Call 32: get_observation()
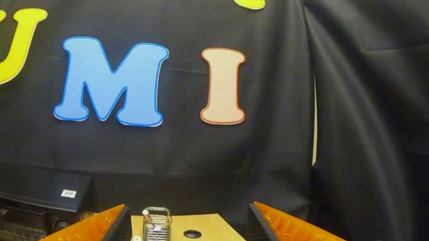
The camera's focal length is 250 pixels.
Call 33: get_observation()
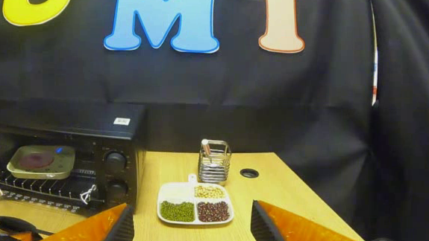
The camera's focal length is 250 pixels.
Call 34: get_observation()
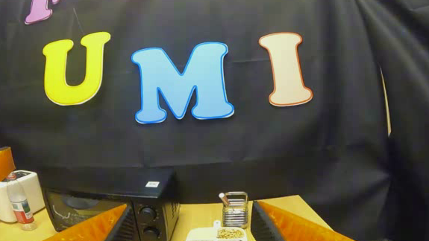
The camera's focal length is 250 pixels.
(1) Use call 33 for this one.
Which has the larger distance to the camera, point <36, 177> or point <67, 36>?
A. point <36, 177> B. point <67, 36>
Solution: B. point <67, 36>
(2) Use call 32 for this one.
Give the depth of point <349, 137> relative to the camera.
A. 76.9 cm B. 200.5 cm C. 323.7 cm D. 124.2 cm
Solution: A. 76.9 cm
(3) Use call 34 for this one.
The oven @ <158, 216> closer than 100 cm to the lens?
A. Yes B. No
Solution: A. Yes
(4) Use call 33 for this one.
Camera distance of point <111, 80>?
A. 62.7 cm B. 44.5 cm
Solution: A. 62.7 cm
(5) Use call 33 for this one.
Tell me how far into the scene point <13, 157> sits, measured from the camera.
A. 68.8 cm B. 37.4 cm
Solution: B. 37.4 cm
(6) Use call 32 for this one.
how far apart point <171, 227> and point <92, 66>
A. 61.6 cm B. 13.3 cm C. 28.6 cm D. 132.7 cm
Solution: A. 61.6 cm
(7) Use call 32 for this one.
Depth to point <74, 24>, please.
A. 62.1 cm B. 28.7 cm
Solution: A. 62.1 cm
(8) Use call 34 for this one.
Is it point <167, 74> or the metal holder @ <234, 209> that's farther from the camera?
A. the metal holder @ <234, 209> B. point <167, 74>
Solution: B. point <167, 74>
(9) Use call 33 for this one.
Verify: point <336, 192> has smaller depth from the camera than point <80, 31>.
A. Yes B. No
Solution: B. No
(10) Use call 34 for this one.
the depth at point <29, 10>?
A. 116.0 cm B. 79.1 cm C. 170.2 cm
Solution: B. 79.1 cm
